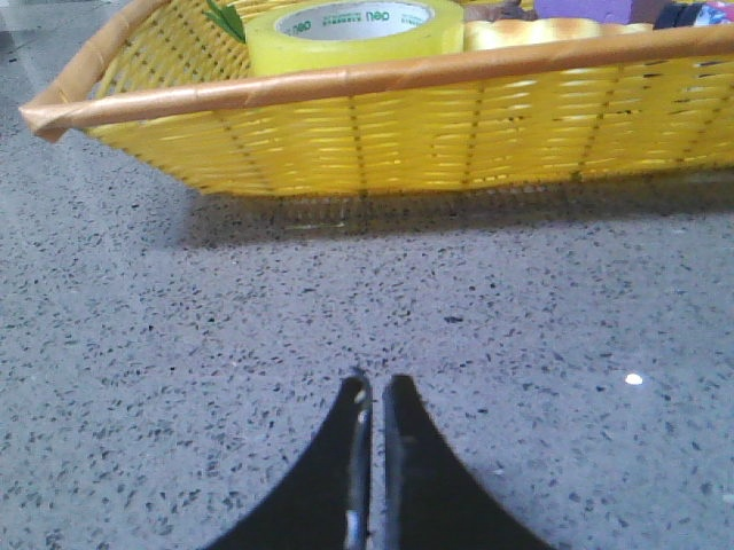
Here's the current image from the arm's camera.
For this image, determine the depth of pixel (514, 386). (Unit: millimeters)
168 millimeters
Estimate the camera's range to pixel (416, 183). (Unit: millimeters)
239 millimeters
Is pixel (662, 220) or is pixel (643, 53) the farther one from the camera?
pixel (662, 220)
Pick the nearer of pixel (388, 250) and pixel (575, 91).
pixel (575, 91)
From where this photo was taken, how far away is pixel (395, 290)? (Unit: millimeters)
206 millimeters
